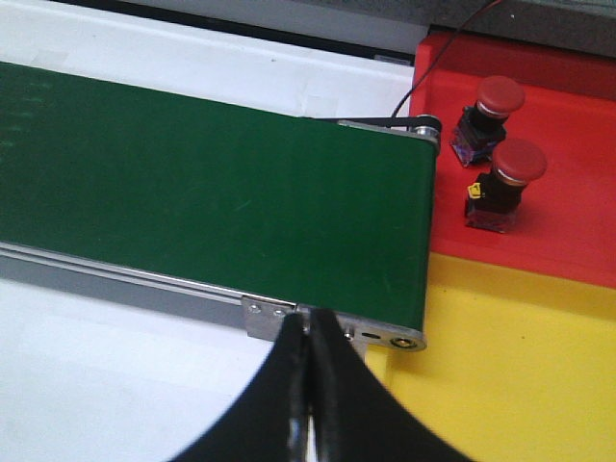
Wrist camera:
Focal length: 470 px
> Which way, left or right, is the correct direction to pan the camera to centre the yellow tray @ (512, 382)? Return JSON.
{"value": "right"}
> With col = 1 - int(2 * x / width), which index would the red button @ (499, 93) get, column 0 or column 1? Return JSON.
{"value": "column 0"}
